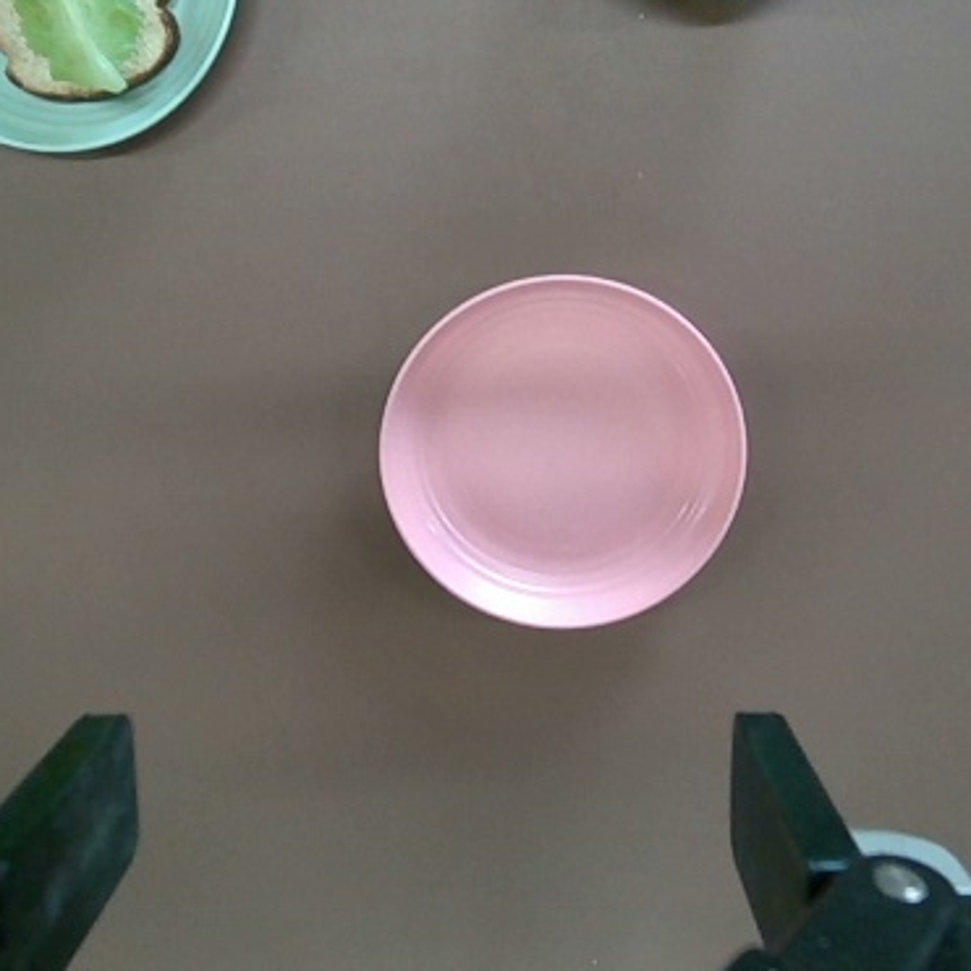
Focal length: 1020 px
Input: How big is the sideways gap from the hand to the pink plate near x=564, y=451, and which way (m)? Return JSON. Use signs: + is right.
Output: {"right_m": 0.045}
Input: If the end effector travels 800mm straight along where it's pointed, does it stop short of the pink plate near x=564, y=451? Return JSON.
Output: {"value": false}
